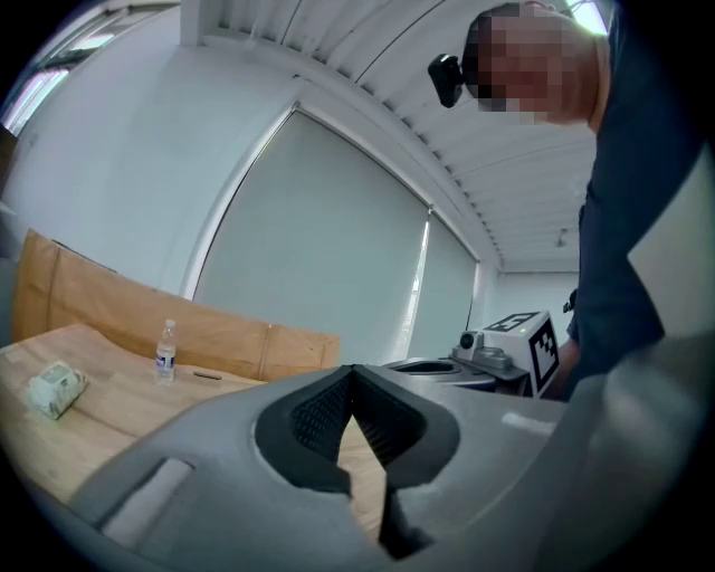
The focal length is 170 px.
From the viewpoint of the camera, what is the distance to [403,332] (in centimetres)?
161.9

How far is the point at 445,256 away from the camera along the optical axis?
6.814ft

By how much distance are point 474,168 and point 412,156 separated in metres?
0.763

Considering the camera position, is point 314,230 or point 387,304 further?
point 387,304

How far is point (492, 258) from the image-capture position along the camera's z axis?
9.234 ft

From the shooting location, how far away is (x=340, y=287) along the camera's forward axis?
3.960ft

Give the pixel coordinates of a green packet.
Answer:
(57, 389)

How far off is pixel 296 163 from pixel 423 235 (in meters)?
1.474

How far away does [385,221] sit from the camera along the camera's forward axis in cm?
147.3

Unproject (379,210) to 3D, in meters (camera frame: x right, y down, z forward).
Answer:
(0.209, -0.665, 1.430)

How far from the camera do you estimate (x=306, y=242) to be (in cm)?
106.1

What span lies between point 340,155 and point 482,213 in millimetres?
2225

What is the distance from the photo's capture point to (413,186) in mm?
1637

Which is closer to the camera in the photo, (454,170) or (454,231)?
(454,170)

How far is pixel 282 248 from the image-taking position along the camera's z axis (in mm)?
969

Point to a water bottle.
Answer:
[167,349]

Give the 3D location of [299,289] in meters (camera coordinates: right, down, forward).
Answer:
(-0.354, 0.033, 1.037)

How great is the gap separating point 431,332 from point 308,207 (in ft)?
6.096

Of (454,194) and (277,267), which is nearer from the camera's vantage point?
(277,267)
